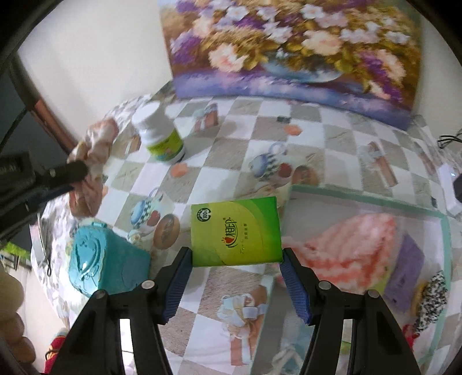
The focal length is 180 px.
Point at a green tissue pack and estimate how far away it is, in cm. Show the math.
Position in the image: (235, 231)
Endpoints: (190, 236), (280, 229)
Apparent size = sqrt((280 - 190)^2 + (236 - 229)^2) = 90 px
Actual size: about 6.2 cm
Depth = focal length * actual size / apparent size = 180 * 6.2 / 90 = 12.4 cm
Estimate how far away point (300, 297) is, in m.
0.076
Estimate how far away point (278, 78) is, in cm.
29.8
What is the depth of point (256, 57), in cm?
27.4
